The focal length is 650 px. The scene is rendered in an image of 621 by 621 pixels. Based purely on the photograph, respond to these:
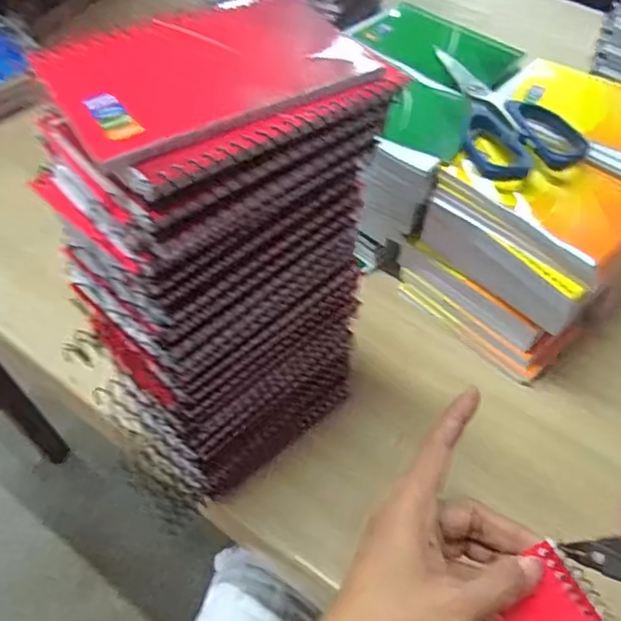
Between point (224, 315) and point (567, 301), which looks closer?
point (224, 315)

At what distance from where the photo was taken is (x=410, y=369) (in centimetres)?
50.9

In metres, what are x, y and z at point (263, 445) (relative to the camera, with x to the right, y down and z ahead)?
(-0.032, 0.092, 0.448)

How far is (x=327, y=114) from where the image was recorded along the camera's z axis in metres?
0.266

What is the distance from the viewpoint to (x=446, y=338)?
0.535 m

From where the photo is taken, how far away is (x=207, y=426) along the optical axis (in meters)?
0.375

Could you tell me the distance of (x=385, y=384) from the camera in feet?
1.640

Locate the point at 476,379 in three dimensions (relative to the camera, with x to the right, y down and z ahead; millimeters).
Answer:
(132, 54, 510)

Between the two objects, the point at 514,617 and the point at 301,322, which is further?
the point at 301,322

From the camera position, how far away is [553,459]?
0.455m

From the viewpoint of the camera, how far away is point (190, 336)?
30.3 centimetres

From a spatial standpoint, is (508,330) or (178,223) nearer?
(178,223)

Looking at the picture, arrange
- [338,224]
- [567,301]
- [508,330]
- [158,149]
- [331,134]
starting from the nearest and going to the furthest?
[158,149]
[331,134]
[338,224]
[567,301]
[508,330]

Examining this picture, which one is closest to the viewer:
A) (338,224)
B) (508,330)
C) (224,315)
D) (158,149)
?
(158,149)

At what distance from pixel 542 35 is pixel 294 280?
687 millimetres

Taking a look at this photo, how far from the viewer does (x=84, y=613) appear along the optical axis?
4.385ft

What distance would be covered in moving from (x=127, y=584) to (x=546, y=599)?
1124mm

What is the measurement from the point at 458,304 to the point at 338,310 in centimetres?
16.4

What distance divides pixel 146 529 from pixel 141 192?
1193 mm

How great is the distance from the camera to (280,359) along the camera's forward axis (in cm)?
38.7

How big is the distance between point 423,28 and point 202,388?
1.348 feet

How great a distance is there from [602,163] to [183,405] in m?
0.339

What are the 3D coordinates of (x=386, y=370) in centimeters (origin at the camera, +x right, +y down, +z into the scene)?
(6.0, 4.7, 50.5)
